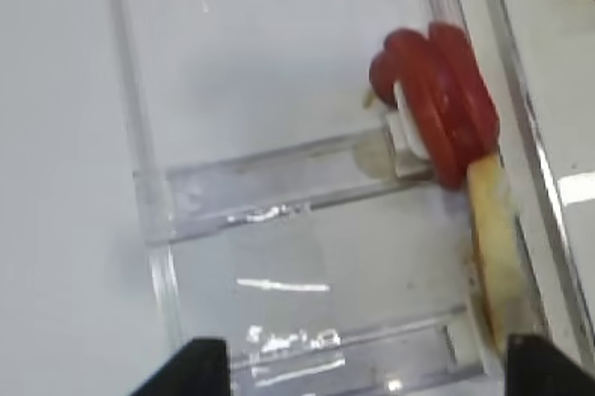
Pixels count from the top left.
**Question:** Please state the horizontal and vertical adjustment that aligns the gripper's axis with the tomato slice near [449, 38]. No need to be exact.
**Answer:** right: 4 centimeters; up: 2 centimeters

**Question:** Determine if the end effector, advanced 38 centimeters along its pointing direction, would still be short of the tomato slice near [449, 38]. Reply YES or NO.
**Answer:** NO

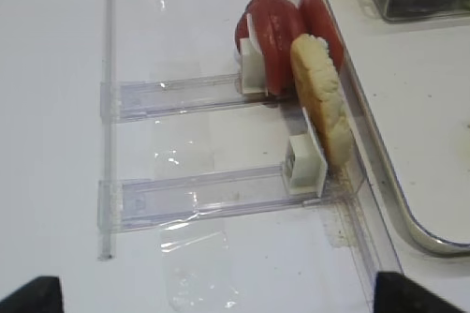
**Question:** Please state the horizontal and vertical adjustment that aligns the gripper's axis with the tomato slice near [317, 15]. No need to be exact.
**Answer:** right: 8 centimeters; up: 7 centimeters

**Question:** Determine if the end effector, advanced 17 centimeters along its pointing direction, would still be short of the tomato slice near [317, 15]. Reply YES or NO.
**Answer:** YES

